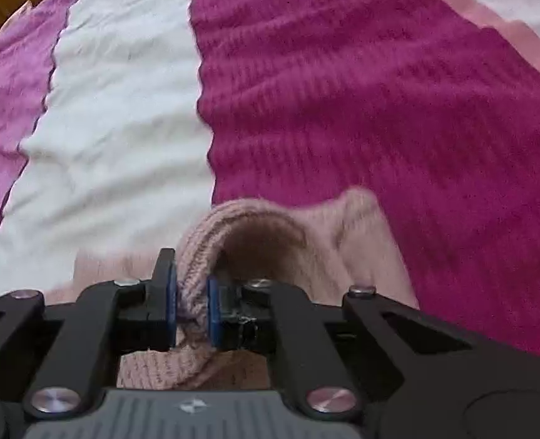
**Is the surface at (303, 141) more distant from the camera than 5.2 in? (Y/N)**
Y

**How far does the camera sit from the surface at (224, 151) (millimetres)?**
281

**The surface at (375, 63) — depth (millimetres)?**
242

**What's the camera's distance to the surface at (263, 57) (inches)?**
13.4

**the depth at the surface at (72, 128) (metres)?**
0.475

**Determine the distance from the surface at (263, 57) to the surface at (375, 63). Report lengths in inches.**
4.9

